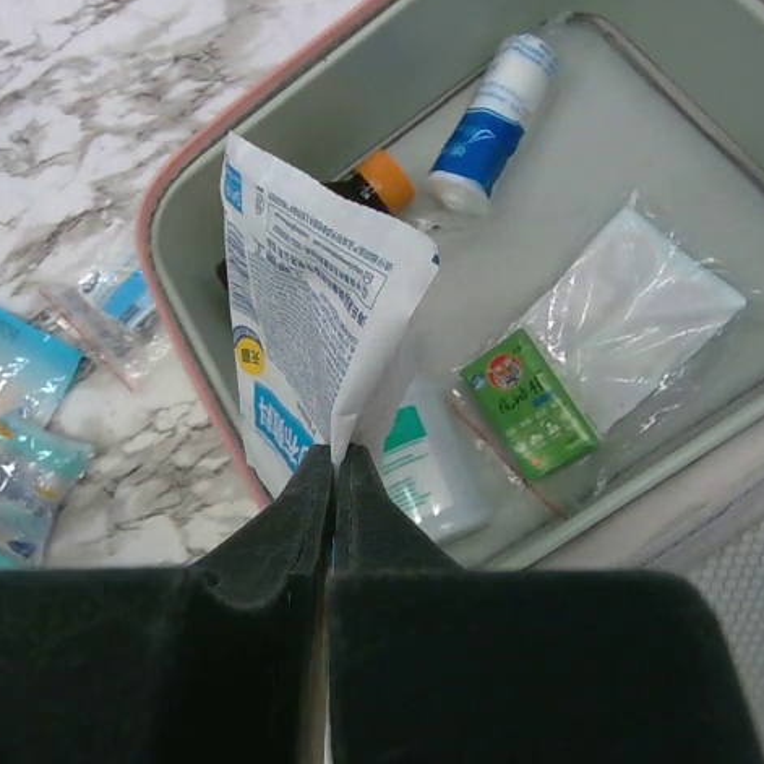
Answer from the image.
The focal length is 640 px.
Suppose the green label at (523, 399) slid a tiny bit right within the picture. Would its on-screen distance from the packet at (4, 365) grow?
yes
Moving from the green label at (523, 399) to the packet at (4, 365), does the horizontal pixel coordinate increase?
no
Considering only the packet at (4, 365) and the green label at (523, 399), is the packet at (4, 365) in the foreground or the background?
the background
